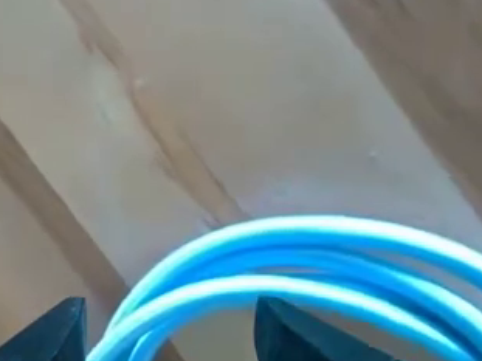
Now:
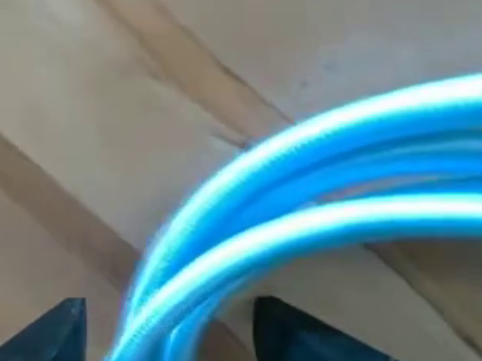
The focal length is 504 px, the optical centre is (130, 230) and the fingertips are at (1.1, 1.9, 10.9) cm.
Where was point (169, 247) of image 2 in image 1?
[149, 282]
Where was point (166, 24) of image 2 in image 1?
[184, 144]
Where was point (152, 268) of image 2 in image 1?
[134, 295]
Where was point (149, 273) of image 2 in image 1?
[131, 298]
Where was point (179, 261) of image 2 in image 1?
[153, 292]
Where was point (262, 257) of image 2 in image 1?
[214, 300]
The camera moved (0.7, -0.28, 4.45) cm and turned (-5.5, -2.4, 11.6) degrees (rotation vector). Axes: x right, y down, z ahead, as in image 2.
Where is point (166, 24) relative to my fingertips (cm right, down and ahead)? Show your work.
In image 1: (184, 144)
Lens distortion: small
With the camera's turn undone = (184, 144) rotated by (5.5, 2.4, -11.6) degrees = (183, 81)
Disparity in y = 81 - 24 = 57 px
Pixels from centre = 81 - 230 = -149 px
Depth = (focal length * move down - pixels from centre * move ahead) / disparity = (504 * (-0.28) - (-149) * 4.45) / 57 = (-141.12 - (-663.05)) / 57 = 521.93 / 57 = 9.2 cm
Right of the camera = (x - centre x) * depth / focal length = (166 - 130) * 9.2 / 504 = 0.7 cm
Down from the camera = (y - centre y) * depth / focal length = (24 - 230) * 9.2 / 504 = -3.8 cm
Offset = (right, down, depth) - fingertips = (0.7, -3.8, 9.2) - (1.1, 1.9, 10.9) = (-0.4, -5.7, -1.7) cm
Between the fingers? no
